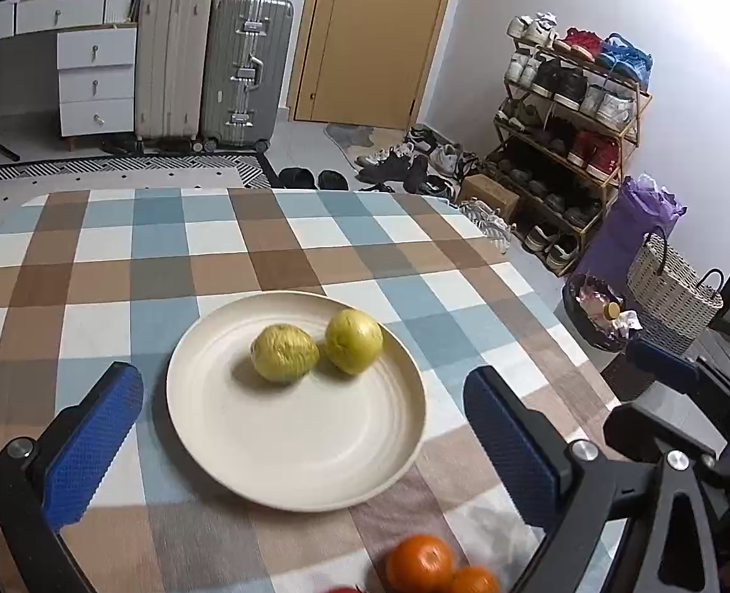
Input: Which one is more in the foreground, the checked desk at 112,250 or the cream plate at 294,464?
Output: the cream plate
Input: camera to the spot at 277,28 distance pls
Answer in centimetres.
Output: ~129.2 centimetres
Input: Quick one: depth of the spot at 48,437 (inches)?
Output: ~2.4 inches
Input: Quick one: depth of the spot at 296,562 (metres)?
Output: ~0.202 metres
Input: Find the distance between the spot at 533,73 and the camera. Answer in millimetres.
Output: ~1369 millimetres
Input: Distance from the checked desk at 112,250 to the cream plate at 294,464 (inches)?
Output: ~11.5 inches
